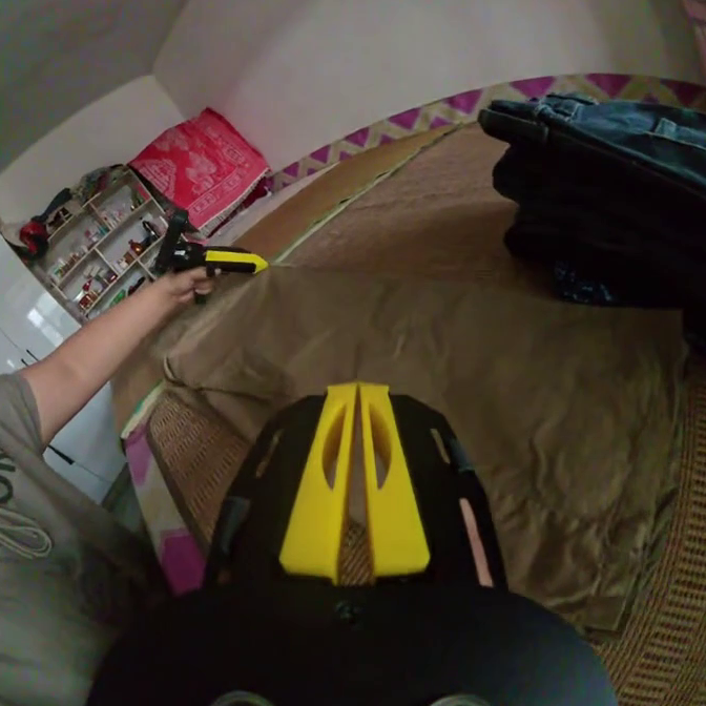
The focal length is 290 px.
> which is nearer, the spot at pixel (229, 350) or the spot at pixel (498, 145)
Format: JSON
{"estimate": "spot at pixel (229, 350)"}
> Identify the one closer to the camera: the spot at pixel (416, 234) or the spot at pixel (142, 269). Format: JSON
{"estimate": "spot at pixel (416, 234)"}
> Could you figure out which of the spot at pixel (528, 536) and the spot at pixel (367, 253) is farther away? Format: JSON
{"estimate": "spot at pixel (367, 253)"}
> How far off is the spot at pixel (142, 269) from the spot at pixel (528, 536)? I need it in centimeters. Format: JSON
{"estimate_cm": 366.8}
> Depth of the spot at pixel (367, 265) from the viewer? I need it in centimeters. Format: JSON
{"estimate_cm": 60.8}
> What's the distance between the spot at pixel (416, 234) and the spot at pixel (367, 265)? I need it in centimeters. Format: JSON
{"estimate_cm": 12.8}
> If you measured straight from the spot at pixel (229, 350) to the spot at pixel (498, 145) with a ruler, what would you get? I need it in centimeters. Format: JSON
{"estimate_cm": 115.5}
